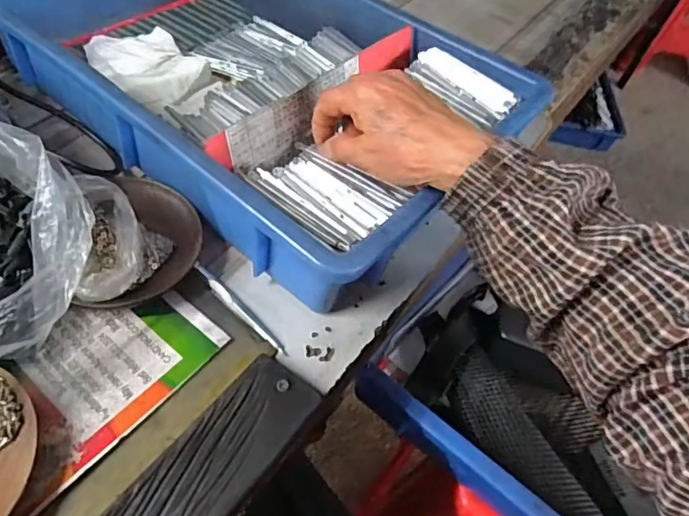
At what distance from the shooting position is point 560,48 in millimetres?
670

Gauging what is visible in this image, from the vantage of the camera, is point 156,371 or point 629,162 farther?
point 629,162

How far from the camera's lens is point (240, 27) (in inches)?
22.16

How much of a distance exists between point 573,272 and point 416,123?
0.121m

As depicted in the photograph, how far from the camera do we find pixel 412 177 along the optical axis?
1.072 ft

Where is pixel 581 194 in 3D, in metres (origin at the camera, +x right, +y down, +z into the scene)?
(0.124, -0.034, 0.294)

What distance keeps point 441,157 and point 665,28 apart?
6.569 feet

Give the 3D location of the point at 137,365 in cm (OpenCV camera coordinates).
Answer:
(-12.8, 6.6, 31.1)

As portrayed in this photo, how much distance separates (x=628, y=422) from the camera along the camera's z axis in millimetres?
285

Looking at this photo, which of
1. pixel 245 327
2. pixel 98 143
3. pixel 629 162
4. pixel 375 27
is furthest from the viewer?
pixel 629 162

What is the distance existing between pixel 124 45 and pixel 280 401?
15.08 inches

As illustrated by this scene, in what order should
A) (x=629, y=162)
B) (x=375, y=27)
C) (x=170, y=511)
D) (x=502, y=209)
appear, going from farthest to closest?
(x=629, y=162), (x=375, y=27), (x=502, y=209), (x=170, y=511)

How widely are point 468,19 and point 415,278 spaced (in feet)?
1.503

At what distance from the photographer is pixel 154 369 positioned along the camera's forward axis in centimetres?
31.2

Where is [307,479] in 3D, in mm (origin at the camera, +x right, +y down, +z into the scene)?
(-32, 186, 440)

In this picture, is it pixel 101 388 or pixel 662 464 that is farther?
pixel 101 388

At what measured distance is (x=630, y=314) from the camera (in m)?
0.279

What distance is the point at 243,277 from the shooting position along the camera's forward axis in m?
0.368

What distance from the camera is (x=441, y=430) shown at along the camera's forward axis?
394mm

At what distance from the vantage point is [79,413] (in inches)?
11.24

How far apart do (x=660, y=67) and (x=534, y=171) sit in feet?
6.594

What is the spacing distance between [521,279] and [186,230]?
22.6cm

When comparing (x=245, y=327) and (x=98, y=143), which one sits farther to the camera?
(x=98, y=143)
